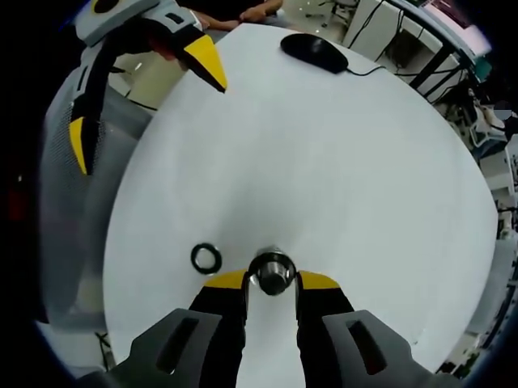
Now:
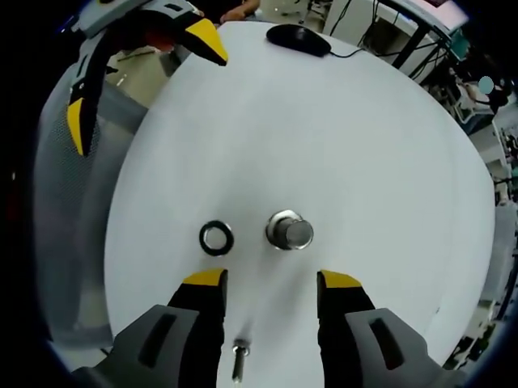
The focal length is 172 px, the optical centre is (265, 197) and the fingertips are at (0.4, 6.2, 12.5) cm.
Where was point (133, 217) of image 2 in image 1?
[133, 226]
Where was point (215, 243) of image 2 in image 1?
[205, 263]
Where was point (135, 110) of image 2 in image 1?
[139, 117]
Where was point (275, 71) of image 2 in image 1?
[284, 87]
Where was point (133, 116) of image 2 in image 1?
[137, 123]
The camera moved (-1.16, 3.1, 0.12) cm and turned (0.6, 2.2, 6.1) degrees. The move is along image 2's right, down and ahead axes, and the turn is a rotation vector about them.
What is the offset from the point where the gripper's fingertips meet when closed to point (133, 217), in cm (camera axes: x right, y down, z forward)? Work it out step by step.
In image 1: (133, 226)
Lens distortion: too large to triangulate
Depth ~ 15.7 cm
Right of the camera ~ -15.4 cm
Down from the camera ~ 2.3 cm
From the fingertips = (right, down, depth) - fingertips = (-15.4, 2.3, 15.7) - (0.4, 6.2, 12.5) = (-15.8, -3.9, 3.2) cm
Is that point where the fingertips would close? no
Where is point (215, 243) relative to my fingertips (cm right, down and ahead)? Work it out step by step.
In image 1: (205, 263)
Lens distortion: too large to triangulate
Depth ~ 15.6 cm
Right of the camera ~ -4.8 cm
Down from the camera ~ 4.4 cm
From the fingertips = (right, down, depth) - fingertips = (-4.8, 4.4, 15.6) - (0.4, 6.2, 12.5) = (-5.2, -1.8, 3.1) cm
Is that point where the fingertips would close? no
